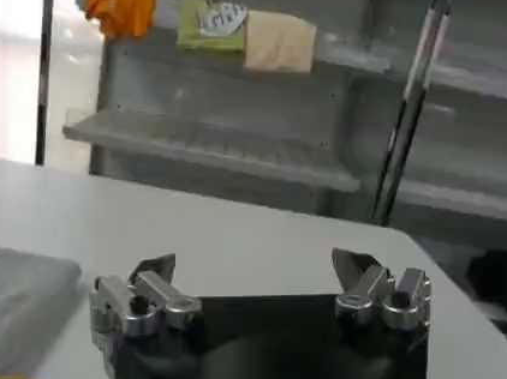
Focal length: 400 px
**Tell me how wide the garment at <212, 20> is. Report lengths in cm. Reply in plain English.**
Roughly 17.9 cm.

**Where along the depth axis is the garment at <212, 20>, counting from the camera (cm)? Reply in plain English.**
It's roughly 109.7 cm from the lens.

